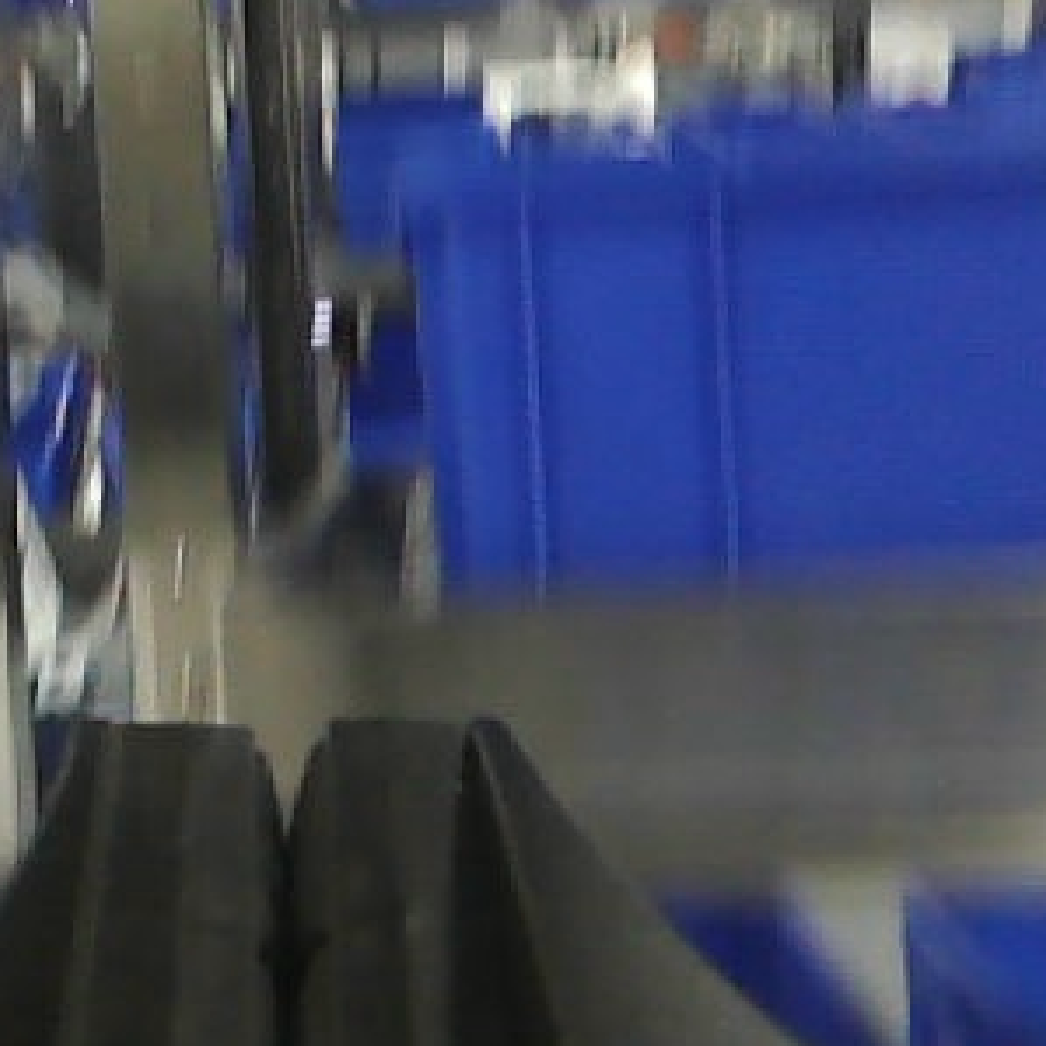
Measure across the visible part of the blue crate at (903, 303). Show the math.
Actual span ≈ 15.2 cm
Edge pixels: (890, 120), (923, 556)
Span in pixels = √((923 − 890)² + (556 − 120)²) = 437 px
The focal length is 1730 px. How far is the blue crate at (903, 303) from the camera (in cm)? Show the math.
Depth = focal length × actual span ÷ span in pixels = 1730 × 15.2 ÷ 437 = 60.2 cm
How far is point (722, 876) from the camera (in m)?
0.596
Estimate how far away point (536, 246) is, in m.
0.613
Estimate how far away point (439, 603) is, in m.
0.605
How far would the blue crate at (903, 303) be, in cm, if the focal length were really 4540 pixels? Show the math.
Depth = focal length × actual span ÷ span in pixels = 4540 × 15.2 ÷ 437 = 157.9 cm
